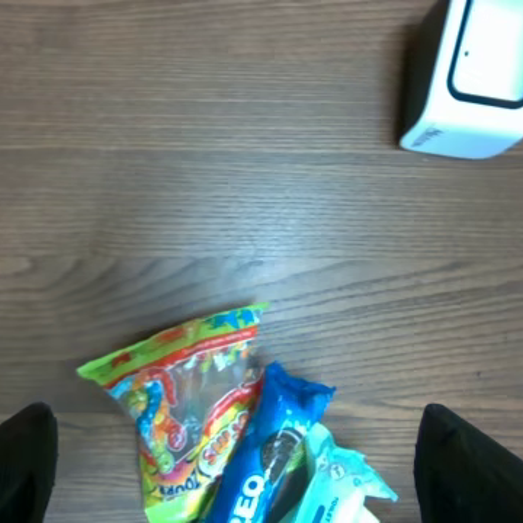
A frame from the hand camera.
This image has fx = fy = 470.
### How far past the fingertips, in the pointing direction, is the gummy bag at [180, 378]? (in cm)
Still 19.0 cm.

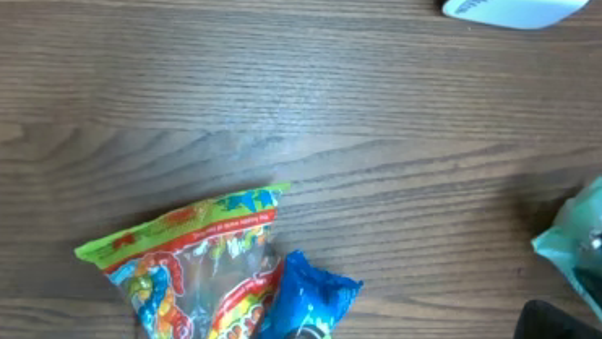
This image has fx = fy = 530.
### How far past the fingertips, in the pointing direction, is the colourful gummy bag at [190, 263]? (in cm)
Still 19.2 cm.

